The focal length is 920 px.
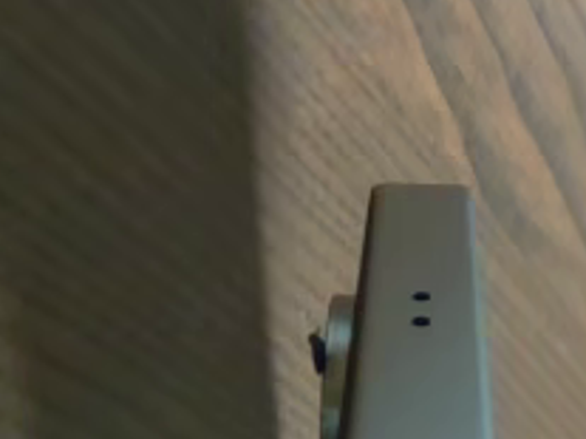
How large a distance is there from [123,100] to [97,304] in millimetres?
30

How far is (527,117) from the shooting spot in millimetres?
202

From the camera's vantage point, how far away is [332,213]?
0.167 meters

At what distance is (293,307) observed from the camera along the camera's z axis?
0.164 metres

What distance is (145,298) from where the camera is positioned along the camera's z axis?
0.144 metres

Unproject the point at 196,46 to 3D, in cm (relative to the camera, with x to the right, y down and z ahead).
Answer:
(-1.4, -2.6, 14.4)

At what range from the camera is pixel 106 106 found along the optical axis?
13.6 centimetres

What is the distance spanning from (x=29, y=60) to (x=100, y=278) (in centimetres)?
3.2

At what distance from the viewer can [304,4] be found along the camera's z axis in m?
0.157

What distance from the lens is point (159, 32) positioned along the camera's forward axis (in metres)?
0.140

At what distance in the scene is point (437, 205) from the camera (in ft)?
0.390

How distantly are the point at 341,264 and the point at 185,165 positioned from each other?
0.039m

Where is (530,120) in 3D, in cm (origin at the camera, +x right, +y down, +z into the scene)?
(5.3, -2.2, 20.2)

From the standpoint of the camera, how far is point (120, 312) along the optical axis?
14.1 cm

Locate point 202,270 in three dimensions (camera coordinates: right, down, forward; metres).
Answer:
(-0.014, 0.008, 0.150)
